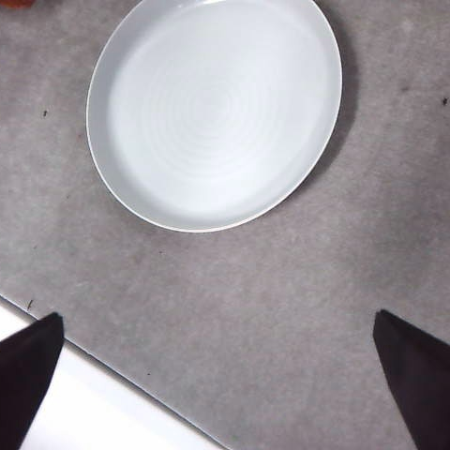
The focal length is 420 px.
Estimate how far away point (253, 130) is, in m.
0.29
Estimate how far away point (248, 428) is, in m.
0.27
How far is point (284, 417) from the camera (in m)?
0.27
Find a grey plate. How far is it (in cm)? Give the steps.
Position in the image: (217, 107)
Opposite edges: (86, 116), (337, 116)
Apparent span = 337 - 86 = 251 px
Actual span ~ 18.2 cm
Distance from the camera = focal length * actual span / apparent span = 420 * 18.2 / 251 = 30.5 cm
